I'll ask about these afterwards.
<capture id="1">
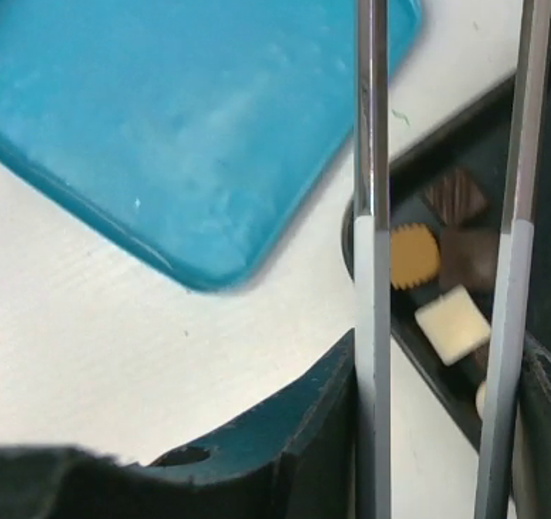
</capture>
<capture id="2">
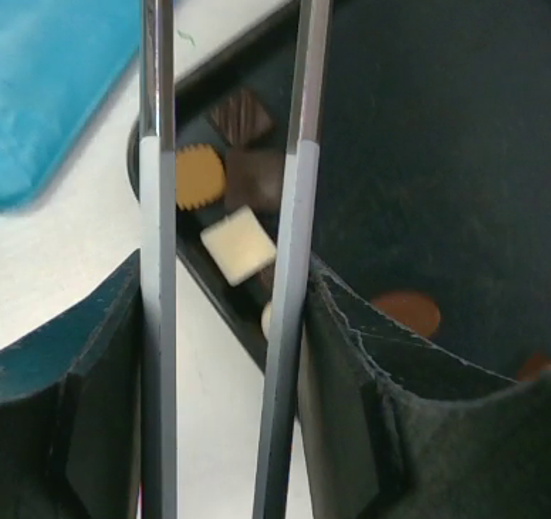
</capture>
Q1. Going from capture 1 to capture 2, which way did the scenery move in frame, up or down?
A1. Up.

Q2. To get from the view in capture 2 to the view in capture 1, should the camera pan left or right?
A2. Left.

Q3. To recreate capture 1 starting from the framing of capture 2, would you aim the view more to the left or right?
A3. Left.

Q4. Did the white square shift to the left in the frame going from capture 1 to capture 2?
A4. Yes.

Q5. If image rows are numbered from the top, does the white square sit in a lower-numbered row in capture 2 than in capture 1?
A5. Yes.

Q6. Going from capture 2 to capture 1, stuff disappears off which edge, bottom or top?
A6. Bottom.

